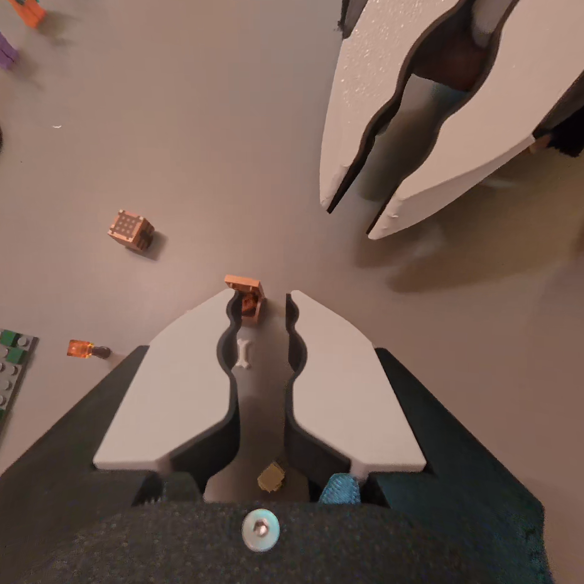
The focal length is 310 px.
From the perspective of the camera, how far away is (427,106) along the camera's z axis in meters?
0.20

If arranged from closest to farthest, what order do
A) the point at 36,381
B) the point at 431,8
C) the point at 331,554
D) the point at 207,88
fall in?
the point at 331,554 < the point at 431,8 < the point at 36,381 < the point at 207,88

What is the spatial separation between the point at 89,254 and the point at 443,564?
20.4 cm

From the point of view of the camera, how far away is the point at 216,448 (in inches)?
2.60

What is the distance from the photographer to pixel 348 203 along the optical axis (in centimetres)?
18.3

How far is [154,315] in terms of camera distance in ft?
0.54

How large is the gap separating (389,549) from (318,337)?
0.191 feet

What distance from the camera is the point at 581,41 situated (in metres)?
0.10

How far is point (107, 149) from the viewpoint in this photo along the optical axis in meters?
0.20

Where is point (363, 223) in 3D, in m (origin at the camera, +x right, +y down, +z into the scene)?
(0.038, -0.037, 0.179)

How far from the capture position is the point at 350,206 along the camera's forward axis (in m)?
0.18

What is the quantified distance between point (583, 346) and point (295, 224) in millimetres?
151

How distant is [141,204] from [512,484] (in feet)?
0.67

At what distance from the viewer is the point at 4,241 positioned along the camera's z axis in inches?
7.07

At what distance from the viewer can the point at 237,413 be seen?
78mm

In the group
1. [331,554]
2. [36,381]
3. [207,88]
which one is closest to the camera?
[331,554]

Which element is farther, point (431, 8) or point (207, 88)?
point (207, 88)

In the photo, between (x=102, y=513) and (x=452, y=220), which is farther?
(x=452, y=220)

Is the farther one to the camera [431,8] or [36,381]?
[36,381]

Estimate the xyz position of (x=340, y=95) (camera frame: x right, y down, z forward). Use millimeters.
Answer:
(16, -70, 119)

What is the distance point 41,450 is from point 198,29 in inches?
10.57

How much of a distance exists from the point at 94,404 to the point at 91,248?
14.1cm

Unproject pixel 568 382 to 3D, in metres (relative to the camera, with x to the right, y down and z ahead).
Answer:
(0.127, 0.043, 0.153)
